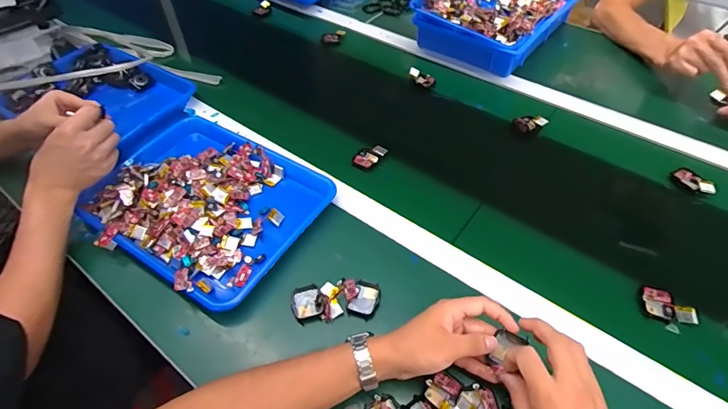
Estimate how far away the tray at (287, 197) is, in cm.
62.5
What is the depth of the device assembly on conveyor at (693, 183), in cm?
63.7
